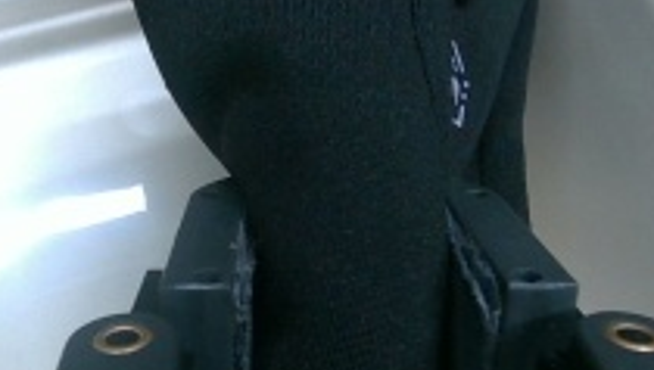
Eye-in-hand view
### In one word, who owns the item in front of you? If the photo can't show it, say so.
Unknown

### Tell me the distance from the viewpoint to the point located at x=331, y=104.
From the look of it, the point located at x=331, y=104 is 9.0 centimetres from the camera.

### Using depth, how far is the point at x=182, y=66 from the point at x=210, y=7?
The direct distance between the point at x=182, y=66 and the point at x=210, y=7 works out to 1.0 centimetres.

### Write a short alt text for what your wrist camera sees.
A dark fabric item with a small white marking sits between two black gripper fingers above a pale, shiny surface.

### What is the direct line distance between the point at x=462, y=334 and the point located at x=331, y=104?
The direct distance between the point at x=462, y=334 and the point located at x=331, y=104 works out to 3.5 centimetres.

### Find the real distance, not the image one, between the point at x=406, y=76 and the point at x=182, y=272.
Between the point at x=406, y=76 and the point at x=182, y=272, the distance is 3.9 centimetres.

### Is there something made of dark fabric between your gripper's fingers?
Yes, a piece of dark fabric is between my gripper's fingers.

